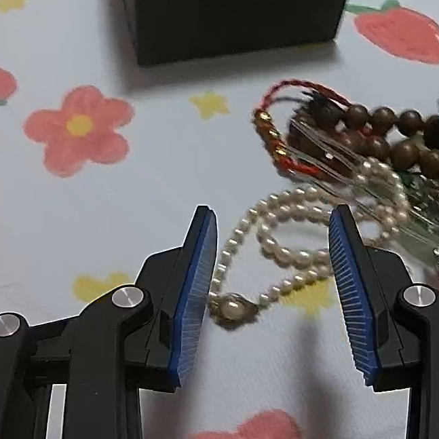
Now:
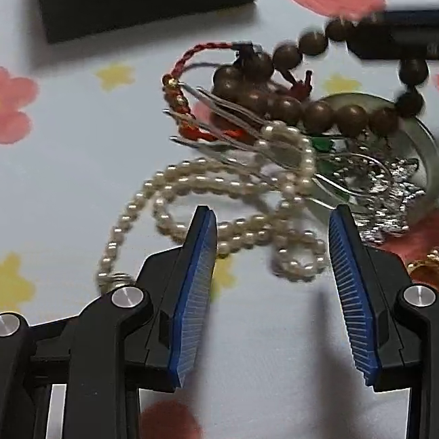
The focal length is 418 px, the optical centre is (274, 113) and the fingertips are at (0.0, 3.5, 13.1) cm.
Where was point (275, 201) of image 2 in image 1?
[372, 230]
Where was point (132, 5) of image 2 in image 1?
[224, 37]
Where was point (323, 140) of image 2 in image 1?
[407, 176]
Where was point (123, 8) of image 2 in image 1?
[215, 39]
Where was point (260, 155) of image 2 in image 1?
[358, 189]
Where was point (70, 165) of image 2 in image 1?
[173, 190]
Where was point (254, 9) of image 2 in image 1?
[334, 47]
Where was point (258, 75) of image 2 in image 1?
[350, 115]
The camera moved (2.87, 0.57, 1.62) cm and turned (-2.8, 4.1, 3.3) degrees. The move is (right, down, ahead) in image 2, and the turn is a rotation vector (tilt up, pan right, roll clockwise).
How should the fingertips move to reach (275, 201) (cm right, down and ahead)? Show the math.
Same point in image 1: (372, 230)
Lens distortion: too large to triangulate
Depth ~ 16.0 cm
Right of the camera = (x - centre x) * depth / focal length = (275 - 274) * 16.0 / 418 = 0.0 cm
Down from the camera = (y - centre y) * depth / focal length = (201 - 113) * 16.0 / 418 = 3.4 cm
From the fingertips = (right, down, depth) - fingertips = (0.0, 3.4, 16.0) - (0.0, 3.5, 13.1) = (0.0, -0.1, 2.9) cm
Between the fingers? no
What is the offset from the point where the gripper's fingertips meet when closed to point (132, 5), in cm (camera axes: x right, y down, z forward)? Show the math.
Same point in image 1: (224, 37)
Lens distortion: too large to triangulate
Depth ~ 20.8 cm
Right of the camera ~ -7.5 cm
Down from the camera ~ -5.7 cm
From the fingertips = (right, down, depth) - fingertips = (-7.5, -5.7, 20.8) - (0.0, 3.5, 13.1) = (-7.5, -9.2, 7.7) cm
Between the fingers? no
